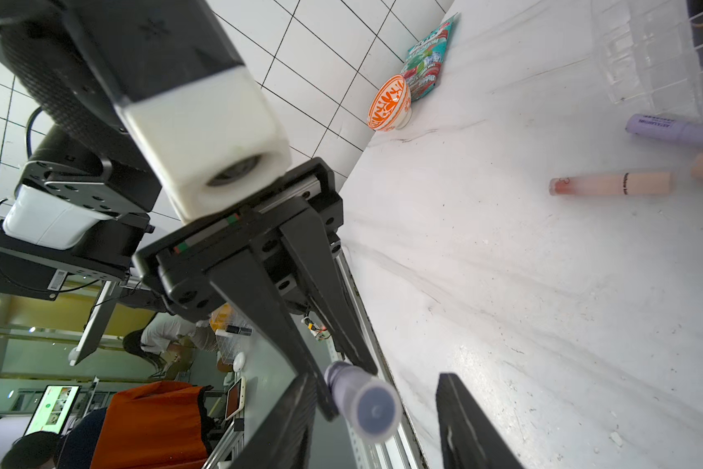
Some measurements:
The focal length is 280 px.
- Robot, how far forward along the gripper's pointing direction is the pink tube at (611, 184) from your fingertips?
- Ignoring sideways offset, the pink tube at (611, 184) is ahead of the fingertips along the tool axis by 18.9 cm.
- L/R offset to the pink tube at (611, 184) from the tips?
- Measured sideways from the fingers, the position of the pink tube at (611, 184) is 22.0 cm to the right.
